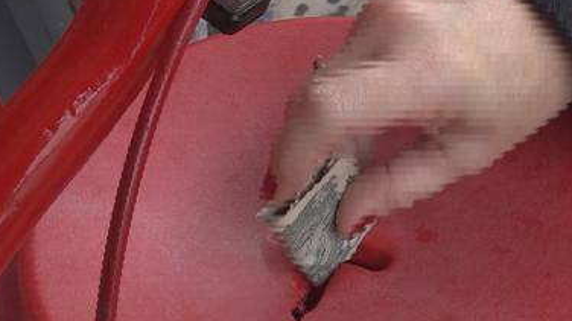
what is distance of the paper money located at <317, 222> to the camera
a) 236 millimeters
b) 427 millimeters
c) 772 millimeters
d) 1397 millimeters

c

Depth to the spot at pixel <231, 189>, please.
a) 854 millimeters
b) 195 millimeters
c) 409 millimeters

a

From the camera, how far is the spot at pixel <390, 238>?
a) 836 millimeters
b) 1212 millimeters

a

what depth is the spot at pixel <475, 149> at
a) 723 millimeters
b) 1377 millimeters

a

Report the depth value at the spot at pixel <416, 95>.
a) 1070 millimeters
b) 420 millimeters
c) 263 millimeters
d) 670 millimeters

d

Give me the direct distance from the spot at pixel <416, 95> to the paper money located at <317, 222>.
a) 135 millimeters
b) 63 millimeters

a

